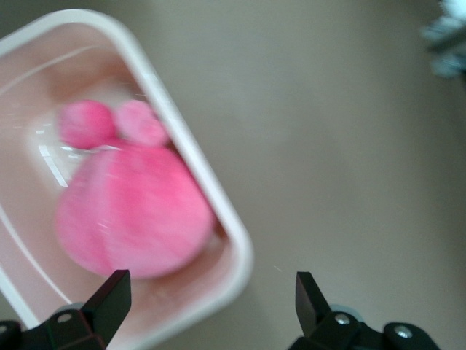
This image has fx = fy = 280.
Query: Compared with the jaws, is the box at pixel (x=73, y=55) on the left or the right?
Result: Confirmed: left.
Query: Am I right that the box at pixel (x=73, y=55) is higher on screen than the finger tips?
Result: Yes.
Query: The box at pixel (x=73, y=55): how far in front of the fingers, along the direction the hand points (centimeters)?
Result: Roughly 20.0 centimeters.
